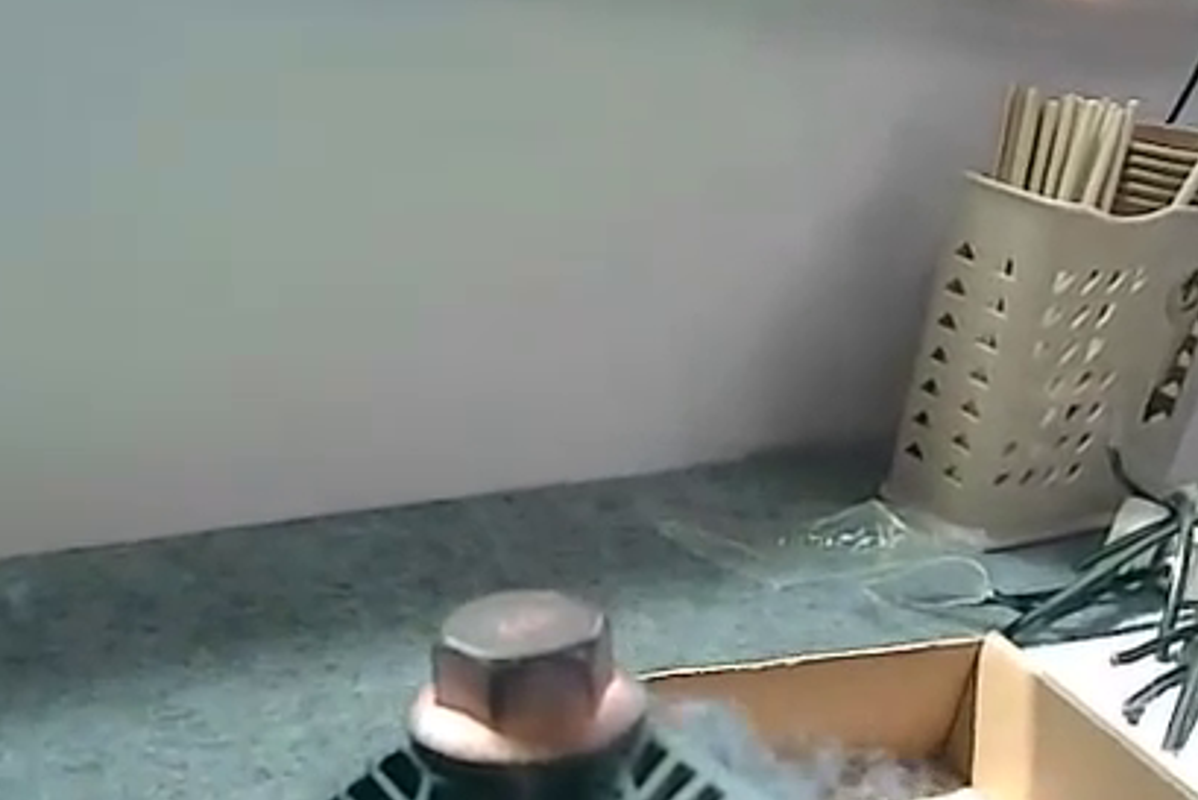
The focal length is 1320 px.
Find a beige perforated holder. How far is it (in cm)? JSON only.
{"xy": [1076, 323], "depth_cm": 59.3}
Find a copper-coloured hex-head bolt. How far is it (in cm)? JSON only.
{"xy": [531, 687], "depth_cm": 11.9}
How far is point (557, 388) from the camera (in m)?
0.583
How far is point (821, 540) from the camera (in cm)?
59.1
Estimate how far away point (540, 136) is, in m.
0.521
